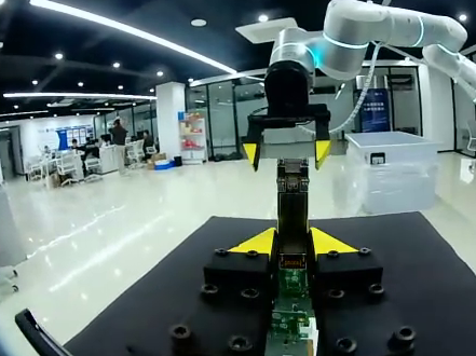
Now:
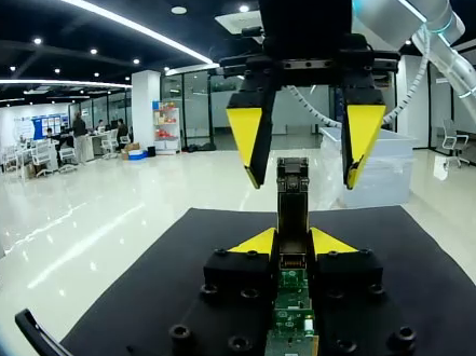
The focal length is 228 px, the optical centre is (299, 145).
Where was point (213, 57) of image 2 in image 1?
[236, 67]
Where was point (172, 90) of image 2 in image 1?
[197, 100]
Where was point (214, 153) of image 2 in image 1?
[240, 162]
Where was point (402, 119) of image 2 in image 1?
[426, 122]
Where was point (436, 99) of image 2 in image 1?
[460, 101]
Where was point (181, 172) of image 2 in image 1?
[208, 181]
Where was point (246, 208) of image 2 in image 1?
[273, 216]
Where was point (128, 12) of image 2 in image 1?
[149, 26]
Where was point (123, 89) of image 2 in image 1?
[148, 100]
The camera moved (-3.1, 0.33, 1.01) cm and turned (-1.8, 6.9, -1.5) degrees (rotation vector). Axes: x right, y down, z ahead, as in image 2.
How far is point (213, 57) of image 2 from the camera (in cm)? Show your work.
In image 1: (236, 67)
Lens distortion: too large to triangulate
Depth ≈ 518.6 cm
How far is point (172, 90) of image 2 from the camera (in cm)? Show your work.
In image 1: (197, 100)
Lens distortion: too large to triangulate
Depth ≈ 551.8 cm
